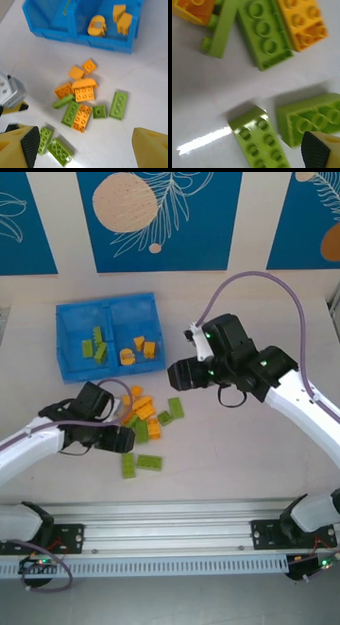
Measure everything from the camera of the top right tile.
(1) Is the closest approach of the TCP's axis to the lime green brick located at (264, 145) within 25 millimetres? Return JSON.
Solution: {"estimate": false}
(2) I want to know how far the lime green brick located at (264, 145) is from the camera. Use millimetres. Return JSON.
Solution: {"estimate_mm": 149}
